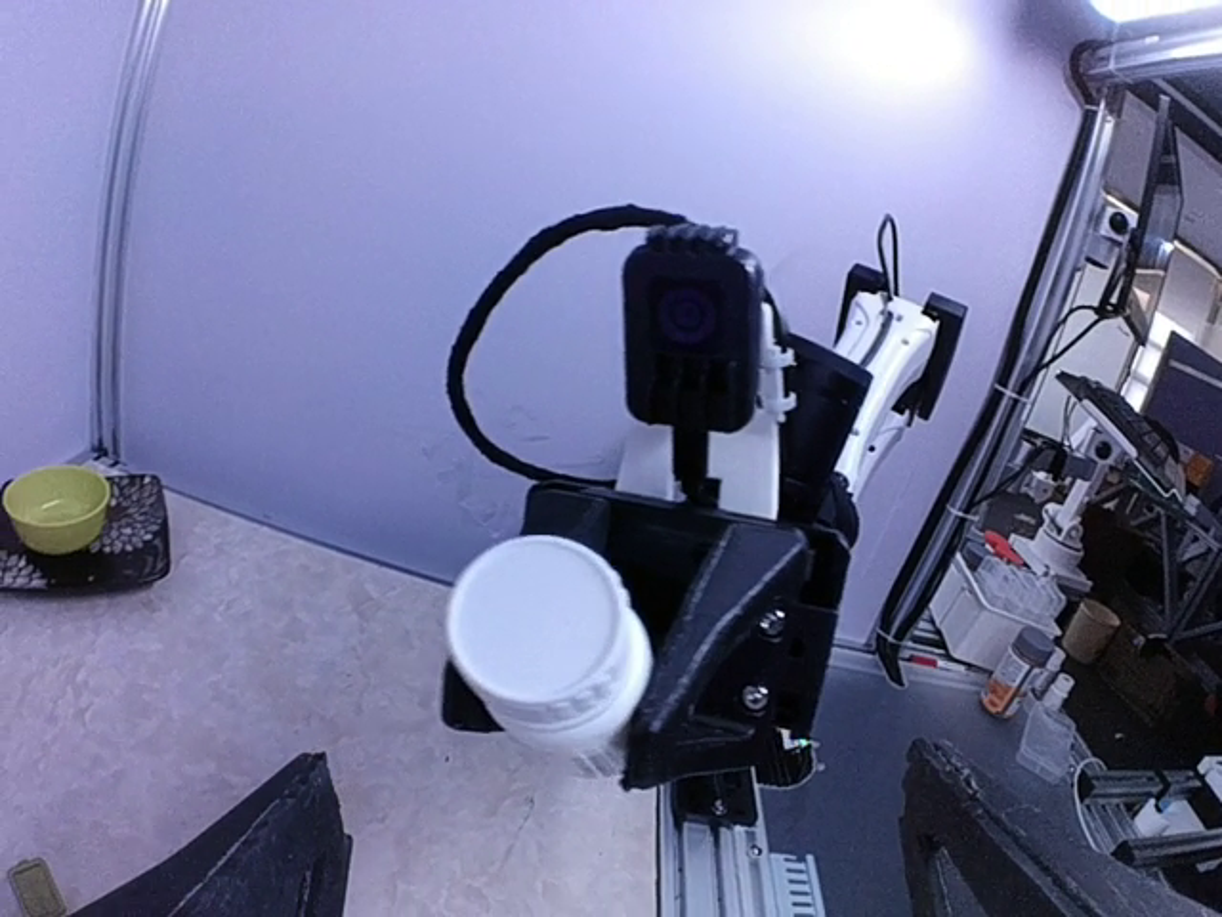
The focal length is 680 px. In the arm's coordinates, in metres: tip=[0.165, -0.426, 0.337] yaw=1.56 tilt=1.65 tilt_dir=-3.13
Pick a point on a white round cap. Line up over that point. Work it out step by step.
White round cap: at (541, 612)
Going straight down, the gripper lands: below the picture
Error right in the picture: about -0.018 m
Error up in the picture: about 0.020 m
Picture right, in the arm's axes = (cos(yaw), sin(yaw)) = (cos(1.56), sin(1.56)) = (0.011, 1.000)
Picture up, in the arm's axes = (-sin(yaw), cos(yaw)) = (-1.000, 0.011)
Move = error right * picture right + error up * picture up = -0.018 * (0.011, 1.000) + 0.020 * (-1.000, 0.011) = (-0.020, -0.018) m
New position = tip + move = (0.165, -0.426) + (-0.020, -0.018) = (0.145, -0.444) m
Distance to move = sqrt((-0.020)^2 + (-0.018)^2) = 0.027 m
Lined up before the move (within 0.02 m)? 0.027 >= 0.02, so no
